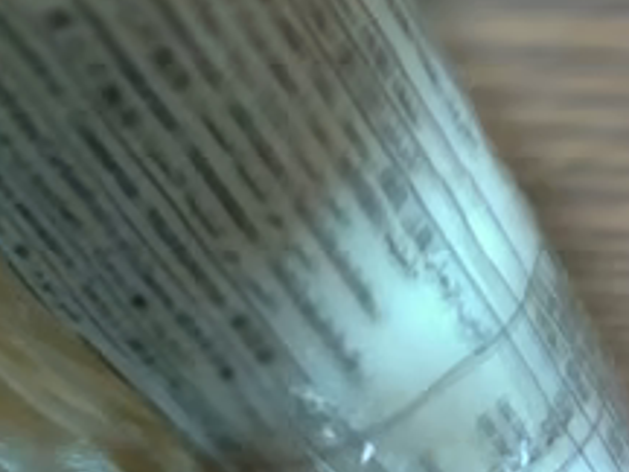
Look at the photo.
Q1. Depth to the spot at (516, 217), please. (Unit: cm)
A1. 10.5 centimetres

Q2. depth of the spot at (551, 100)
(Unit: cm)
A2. 10.5 centimetres

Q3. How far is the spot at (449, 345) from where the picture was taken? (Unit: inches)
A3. 4.0 inches

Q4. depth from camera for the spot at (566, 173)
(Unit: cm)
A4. 11.0 centimetres

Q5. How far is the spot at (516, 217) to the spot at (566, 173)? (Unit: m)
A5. 0.010 metres

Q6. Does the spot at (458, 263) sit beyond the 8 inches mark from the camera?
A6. nope

